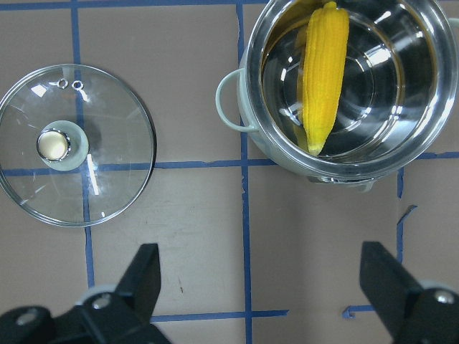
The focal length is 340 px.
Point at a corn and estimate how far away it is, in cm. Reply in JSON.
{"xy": [328, 23], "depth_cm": 40.2}
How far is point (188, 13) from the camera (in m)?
0.482
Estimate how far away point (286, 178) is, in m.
0.504
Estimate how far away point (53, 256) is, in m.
0.499
